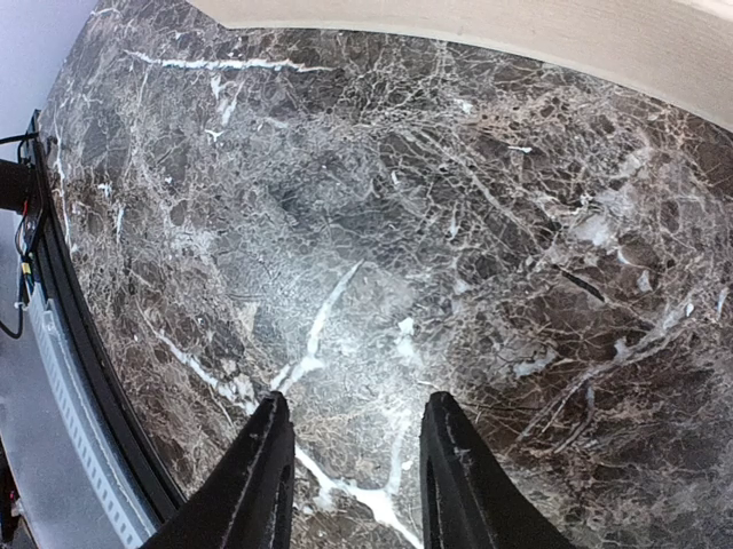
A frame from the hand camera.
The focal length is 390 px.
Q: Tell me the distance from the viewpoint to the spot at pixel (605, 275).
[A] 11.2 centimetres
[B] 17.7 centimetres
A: [A]
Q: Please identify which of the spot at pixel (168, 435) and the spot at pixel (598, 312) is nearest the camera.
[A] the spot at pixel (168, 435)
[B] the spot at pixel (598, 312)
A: [B]
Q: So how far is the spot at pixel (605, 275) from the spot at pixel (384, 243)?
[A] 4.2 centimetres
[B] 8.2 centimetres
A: [B]
